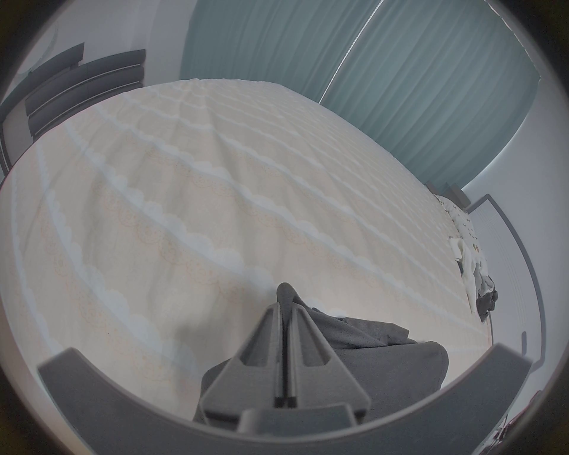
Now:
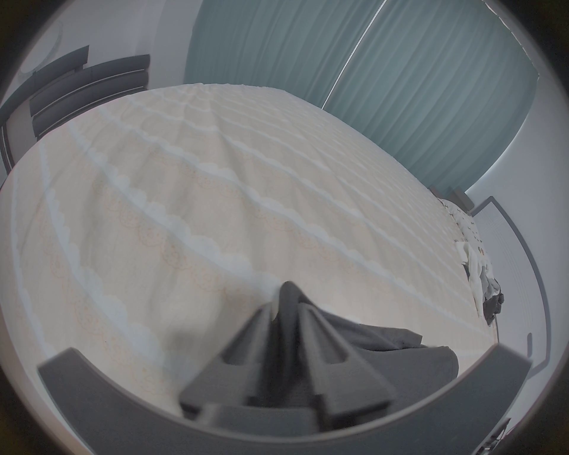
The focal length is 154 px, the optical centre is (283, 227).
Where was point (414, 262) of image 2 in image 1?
[404, 258]
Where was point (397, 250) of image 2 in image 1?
[388, 246]
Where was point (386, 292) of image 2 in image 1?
[375, 287]
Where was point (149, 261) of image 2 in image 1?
[148, 257]
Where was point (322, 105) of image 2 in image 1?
[319, 99]
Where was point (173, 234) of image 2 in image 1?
[169, 232]
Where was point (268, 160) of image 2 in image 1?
[261, 157]
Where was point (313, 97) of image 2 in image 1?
[310, 91]
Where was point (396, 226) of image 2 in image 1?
[388, 223]
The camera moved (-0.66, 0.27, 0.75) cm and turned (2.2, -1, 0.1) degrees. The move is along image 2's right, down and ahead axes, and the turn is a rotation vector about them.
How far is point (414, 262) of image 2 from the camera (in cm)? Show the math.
In image 1: (404, 258)
Lens distortion: too large to triangulate
Depth by eye ≈ 21.3 cm
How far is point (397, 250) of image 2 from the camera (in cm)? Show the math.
In image 1: (388, 246)
Lens distortion: too large to triangulate
Depth by eye ≈ 21.0 cm
